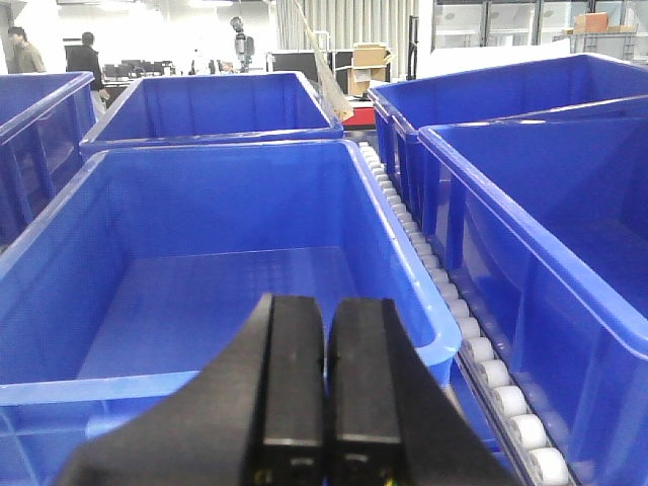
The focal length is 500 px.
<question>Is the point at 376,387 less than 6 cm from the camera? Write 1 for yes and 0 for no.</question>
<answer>0</answer>
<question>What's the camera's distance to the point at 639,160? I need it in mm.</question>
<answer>about 718 mm</answer>
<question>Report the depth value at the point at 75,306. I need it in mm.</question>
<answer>about 491 mm</answer>
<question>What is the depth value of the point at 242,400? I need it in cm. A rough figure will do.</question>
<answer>about 8 cm</answer>
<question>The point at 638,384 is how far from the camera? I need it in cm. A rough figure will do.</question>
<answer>about 31 cm</answer>
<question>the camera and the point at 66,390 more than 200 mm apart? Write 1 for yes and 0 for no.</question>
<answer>1</answer>
